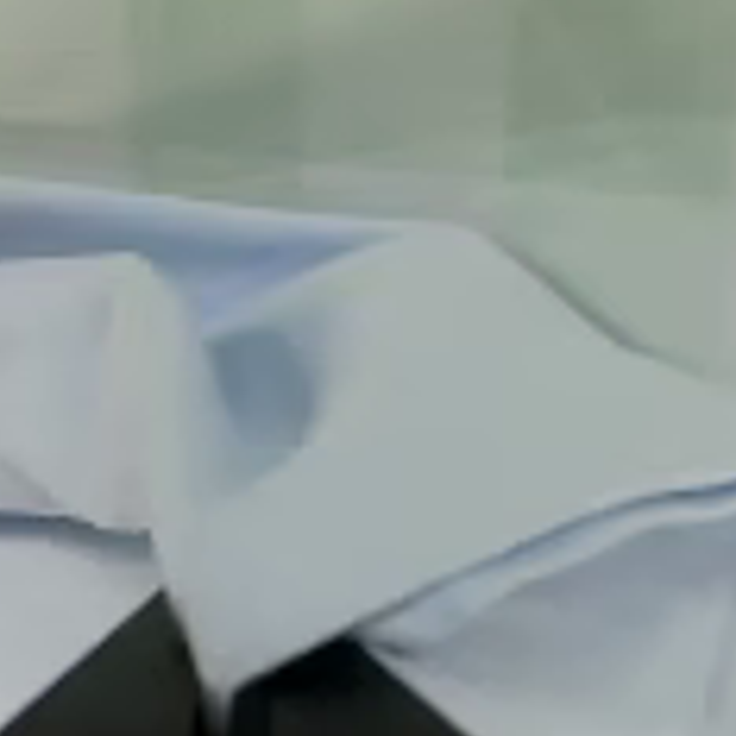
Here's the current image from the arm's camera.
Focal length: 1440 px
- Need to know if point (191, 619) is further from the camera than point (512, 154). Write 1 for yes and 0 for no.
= 0
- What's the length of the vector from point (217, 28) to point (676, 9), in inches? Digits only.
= 3.5
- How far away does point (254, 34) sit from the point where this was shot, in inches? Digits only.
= 11.1
